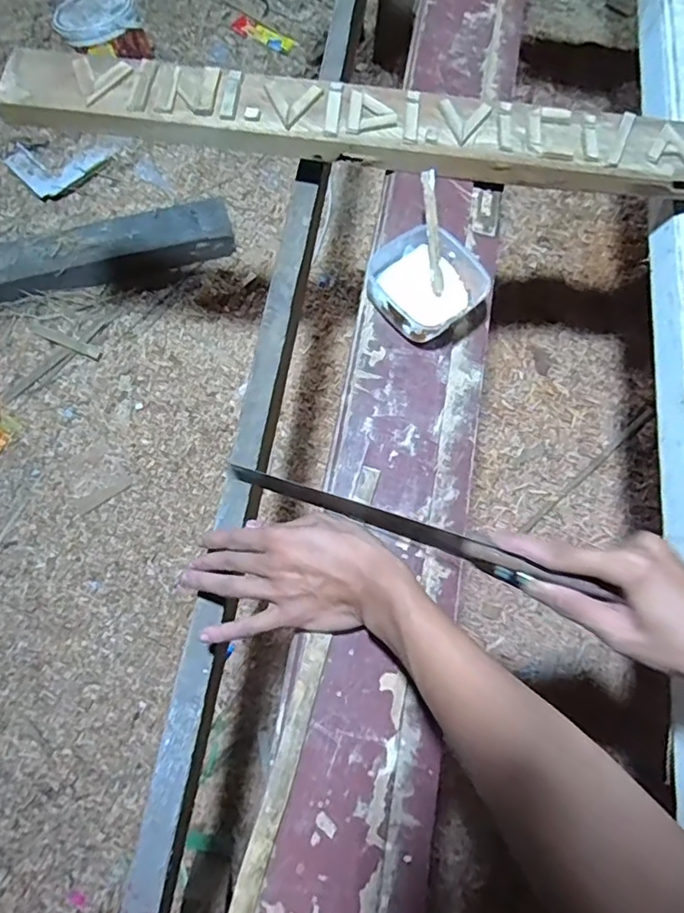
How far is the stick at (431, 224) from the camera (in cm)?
52.7
